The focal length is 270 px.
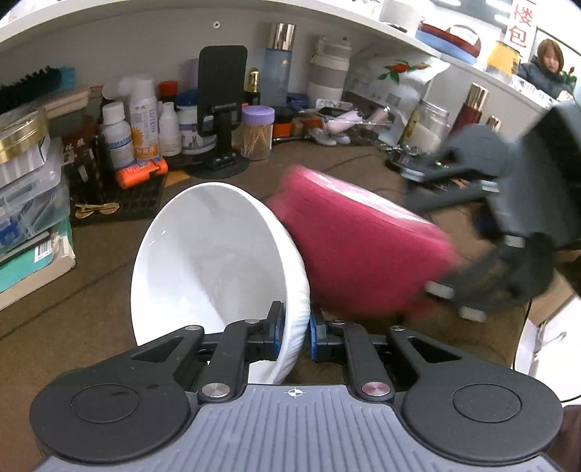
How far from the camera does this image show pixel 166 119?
307 mm

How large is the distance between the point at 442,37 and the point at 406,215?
0.63 m

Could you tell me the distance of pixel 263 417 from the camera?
49 mm

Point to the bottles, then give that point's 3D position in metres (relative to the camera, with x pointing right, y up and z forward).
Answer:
(142,119), at (-0.202, 0.165, 0.286)

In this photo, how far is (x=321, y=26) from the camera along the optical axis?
429 millimetres

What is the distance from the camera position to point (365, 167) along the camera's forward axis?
0.42 metres

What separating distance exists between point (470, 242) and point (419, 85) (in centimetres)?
33.2

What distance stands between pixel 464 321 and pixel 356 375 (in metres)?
0.22

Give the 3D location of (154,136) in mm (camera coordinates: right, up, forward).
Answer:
(-194, 148, 313)

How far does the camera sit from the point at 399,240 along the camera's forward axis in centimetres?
12.4

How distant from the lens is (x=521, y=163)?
132mm

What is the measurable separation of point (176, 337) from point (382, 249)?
0.323 ft

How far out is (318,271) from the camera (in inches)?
5.41

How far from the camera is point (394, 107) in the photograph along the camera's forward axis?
48.3cm

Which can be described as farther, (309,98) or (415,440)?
(309,98)

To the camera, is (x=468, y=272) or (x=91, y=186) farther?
(x=91, y=186)

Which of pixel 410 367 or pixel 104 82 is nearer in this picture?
pixel 410 367

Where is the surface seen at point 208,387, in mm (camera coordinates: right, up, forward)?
(-22, -36, 58)
